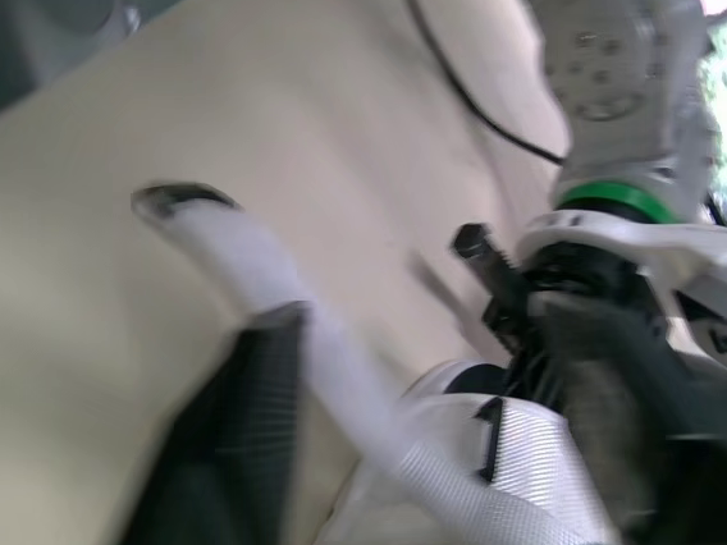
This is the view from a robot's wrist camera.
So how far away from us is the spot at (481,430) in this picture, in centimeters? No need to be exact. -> 13 cm
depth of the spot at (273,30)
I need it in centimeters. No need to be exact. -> 18 cm
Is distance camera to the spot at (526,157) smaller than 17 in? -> yes
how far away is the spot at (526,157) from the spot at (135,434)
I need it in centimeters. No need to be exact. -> 26 cm
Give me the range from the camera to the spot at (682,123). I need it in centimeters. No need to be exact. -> 19 cm
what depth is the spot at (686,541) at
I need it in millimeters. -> 66 mm
